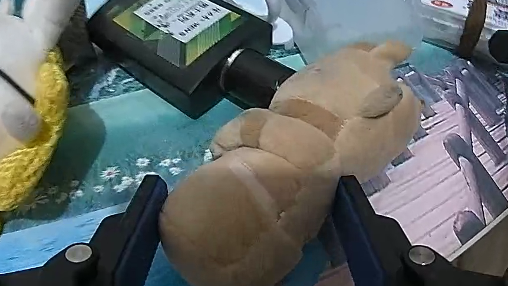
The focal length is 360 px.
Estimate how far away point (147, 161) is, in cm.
14.9
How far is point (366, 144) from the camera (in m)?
0.110
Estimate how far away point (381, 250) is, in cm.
7.3
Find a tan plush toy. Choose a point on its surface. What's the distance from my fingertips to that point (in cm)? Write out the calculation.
Where the fingertips would meet: pixel (247, 183), depth ~ 13.1 cm
Tan plush toy: pixel (237, 223), depth ~ 8.8 cm
Ahead = object depth - fingertip depth = 8.8 - 13.1 = -4.3 cm
Right of the fingertips ~ -0.2 cm
Down from the fingertips ~ -0.1 cm
Total distance = sqrt(ahead**2 + right**2 + down**2) = sqrt((-4.3)**2 + (-0.2)**2 + (-0.1)**2) = 4.3 cm
